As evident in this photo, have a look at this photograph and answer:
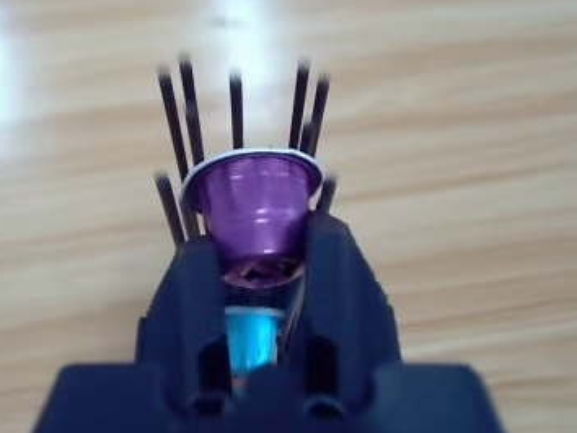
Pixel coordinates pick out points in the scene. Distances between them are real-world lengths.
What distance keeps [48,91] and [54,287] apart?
17.1 centimetres

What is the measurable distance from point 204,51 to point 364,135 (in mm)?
156

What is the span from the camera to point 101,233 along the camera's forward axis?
13.11 inches

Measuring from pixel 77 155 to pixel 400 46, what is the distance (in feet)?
0.931

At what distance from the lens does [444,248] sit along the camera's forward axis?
34.3cm

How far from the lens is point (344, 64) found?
423 mm

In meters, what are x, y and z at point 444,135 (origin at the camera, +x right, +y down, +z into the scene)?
(0.121, -0.062, 0.391)

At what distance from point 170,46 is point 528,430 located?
1.284 ft

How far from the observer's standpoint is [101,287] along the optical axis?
1.031 ft

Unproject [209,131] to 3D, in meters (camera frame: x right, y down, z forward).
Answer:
(-0.062, -0.067, 0.381)

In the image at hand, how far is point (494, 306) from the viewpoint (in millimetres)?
325

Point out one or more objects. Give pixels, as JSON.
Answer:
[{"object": "purple capsule", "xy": [253, 201]}]

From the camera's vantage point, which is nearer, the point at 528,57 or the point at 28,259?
the point at 28,259

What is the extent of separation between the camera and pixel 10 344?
0.957 feet

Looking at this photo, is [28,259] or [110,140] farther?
[110,140]

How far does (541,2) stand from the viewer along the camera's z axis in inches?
18.44

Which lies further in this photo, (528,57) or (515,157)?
(528,57)

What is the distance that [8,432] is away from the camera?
26.7 cm
